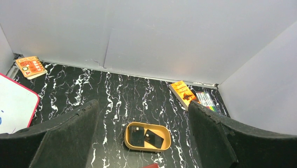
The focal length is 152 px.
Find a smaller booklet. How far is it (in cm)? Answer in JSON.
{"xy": [31, 66], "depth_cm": 65.1}
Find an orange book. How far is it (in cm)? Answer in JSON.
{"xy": [182, 91], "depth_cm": 86.3}
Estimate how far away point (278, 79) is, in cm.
71.5
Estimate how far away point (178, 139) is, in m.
0.689
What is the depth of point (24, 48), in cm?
66.2
